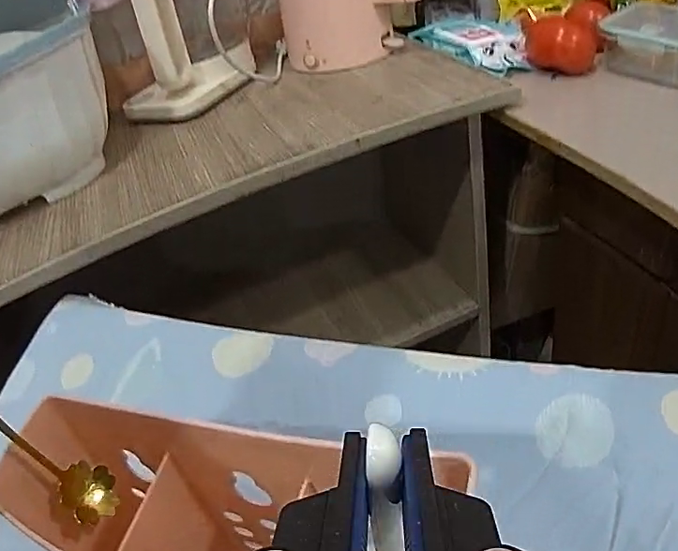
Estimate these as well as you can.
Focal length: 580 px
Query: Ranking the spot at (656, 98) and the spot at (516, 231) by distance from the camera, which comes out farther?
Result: the spot at (516, 231)
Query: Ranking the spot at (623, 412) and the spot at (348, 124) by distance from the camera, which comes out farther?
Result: the spot at (348, 124)
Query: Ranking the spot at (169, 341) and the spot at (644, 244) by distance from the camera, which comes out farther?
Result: the spot at (644, 244)
